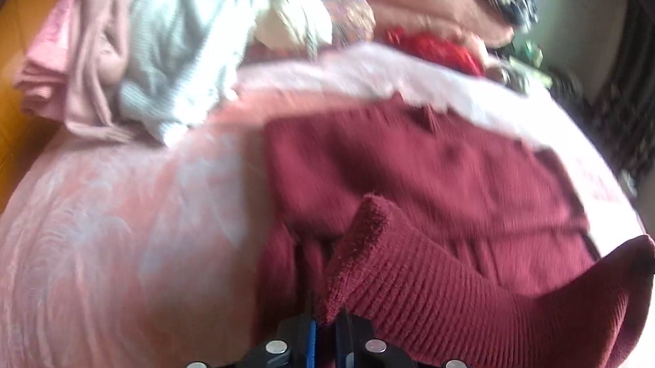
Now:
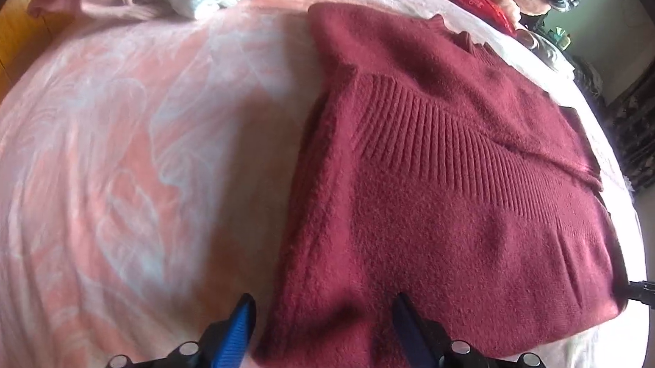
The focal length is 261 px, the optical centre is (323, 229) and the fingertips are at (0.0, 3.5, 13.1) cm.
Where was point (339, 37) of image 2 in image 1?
[286, 167]
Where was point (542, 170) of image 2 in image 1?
[512, 245]
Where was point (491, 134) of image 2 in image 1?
[445, 234]
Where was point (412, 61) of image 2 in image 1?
[358, 175]
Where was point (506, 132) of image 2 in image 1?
[460, 227]
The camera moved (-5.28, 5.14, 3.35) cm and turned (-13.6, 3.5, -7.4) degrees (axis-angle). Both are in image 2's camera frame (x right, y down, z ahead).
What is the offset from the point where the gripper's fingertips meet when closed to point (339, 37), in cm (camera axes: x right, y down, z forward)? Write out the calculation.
Same point in image 1: (286, 167)
Lens distortion: too large to triangulate
Depth ≈ 18.7 cm
Right of the camera ≈ 1.5 cm
Down from the camera ≈ -17.1 cm
From the fingertips = (right, down, depth) - fingertips = (1.5, -17.1, 18.7) - (0.0, 3.5, 13.1) = (1.5, -20.6, 5.6) cm
Would the fingertips close on that exact spot? no
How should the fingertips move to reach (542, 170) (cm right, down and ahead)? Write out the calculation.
Same point in image 1: (512, 245)
Lens distortion: too large to triangulate
Depth ≈ 20.5 cm
Right of the camera ≈ 24.0 cm
Down from the camera ≈ -6.5 cm
From the fingertips = (right, down, depth) - fingertips = (24.0, -6.5, 20.5) - (0.0, 3.5, 13.1) = (24.0, -10.0, 7.4) cm
Would the fingertips close on that exact spot? no
